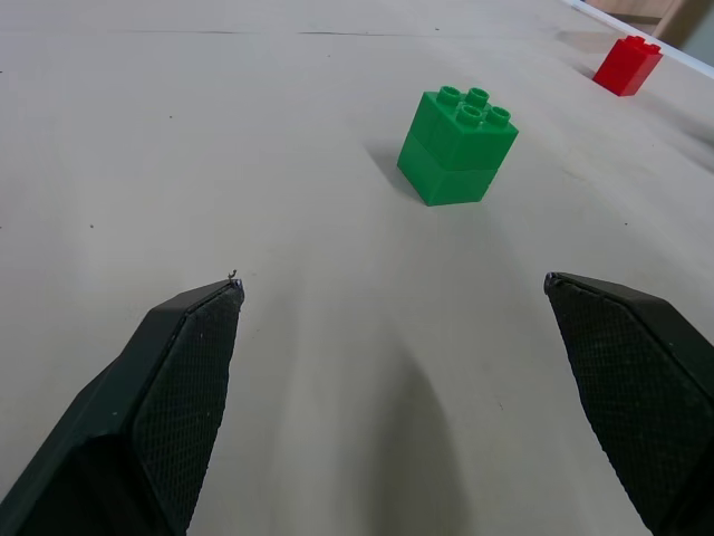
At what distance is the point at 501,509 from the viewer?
106 millimetres

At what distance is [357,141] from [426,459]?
0.16 metres

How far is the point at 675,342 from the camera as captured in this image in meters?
0.07

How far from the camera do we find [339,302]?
0.14 m

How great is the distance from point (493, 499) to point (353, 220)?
10.8cm

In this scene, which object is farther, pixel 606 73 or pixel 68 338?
pixel 606 73

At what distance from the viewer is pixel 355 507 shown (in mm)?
101

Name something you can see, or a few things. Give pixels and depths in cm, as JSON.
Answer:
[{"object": "green cube", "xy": [457, 146], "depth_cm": 17.3}]

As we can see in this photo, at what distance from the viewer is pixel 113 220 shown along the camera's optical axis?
14.7 cm

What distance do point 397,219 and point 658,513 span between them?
0.14 meters

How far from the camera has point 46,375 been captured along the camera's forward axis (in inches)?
4.17

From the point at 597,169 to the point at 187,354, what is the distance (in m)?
0.27

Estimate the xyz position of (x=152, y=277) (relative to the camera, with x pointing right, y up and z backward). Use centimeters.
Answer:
(-6.2, -0.2, -13.3)

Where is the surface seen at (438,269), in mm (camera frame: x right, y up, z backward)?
(31, 0, -167)

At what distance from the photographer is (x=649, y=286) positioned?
192mm

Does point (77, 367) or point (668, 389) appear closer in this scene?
point (668, 389)

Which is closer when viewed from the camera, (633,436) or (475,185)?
(633,436)

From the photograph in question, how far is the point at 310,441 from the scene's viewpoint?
109 mm
